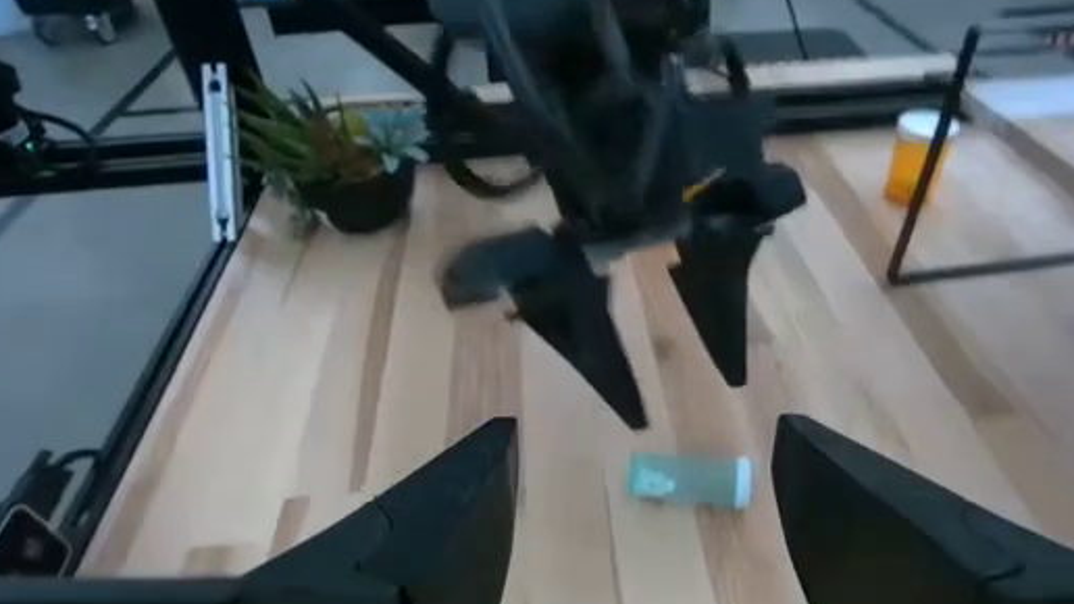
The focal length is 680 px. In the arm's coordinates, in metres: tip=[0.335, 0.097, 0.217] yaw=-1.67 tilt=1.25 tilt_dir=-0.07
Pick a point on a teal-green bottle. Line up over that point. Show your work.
Teal-green bottle: at (692, 480)
Going straight down, the gripper lands: below the image
Offset right in the image ~ 0.027 m
Offset up in the image ~ 0.154 m
Image right, in the arm's axes = (cos(yaw), sin(yaw)) = (cos(-1.67), sin(-1.67)) = (-0.099, -0.995)
Image up, in the arm's axes = (-sin(yaw), cos(yaw)) = (0.995, -0.099)
Move = offset right * image right + offset up * image up = 0.027 * (-0.099, -0.995) + 0.154 * (0.995, -0.099) = (0.151, -0.042) m
New position = tip + move = (0.335, 0.097) + (0.151, -0.042) = (0.486, 0.055) m
Length of the move = sqrt(0.151**2 + (-0.042)**2) = 0.157 m
Already lined up (within 0.02 m)? 0.157 >= 0.02, so no
